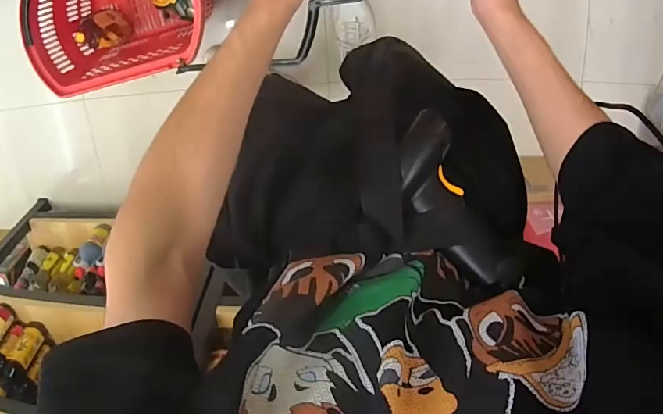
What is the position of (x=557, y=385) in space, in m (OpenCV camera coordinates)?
(0.130, 0.104, 0.240)

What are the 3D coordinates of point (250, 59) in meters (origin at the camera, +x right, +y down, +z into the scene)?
(-0.064, -0.118, 0.368)

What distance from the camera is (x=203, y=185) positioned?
1.161 ft

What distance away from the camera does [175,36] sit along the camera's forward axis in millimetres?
1077

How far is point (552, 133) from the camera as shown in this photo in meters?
0.399

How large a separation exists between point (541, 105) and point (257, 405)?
34.0 centimetres

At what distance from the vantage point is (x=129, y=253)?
32.0 centimetres

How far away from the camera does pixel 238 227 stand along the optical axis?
503 mm

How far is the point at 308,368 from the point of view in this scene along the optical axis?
28.0 centimetres

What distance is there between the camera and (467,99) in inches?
20.78

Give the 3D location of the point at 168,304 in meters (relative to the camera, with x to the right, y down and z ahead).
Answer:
(-0.113, 0.070, 0.318)

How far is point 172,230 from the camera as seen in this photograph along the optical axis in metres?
0.336

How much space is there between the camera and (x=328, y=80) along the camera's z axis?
1.273m
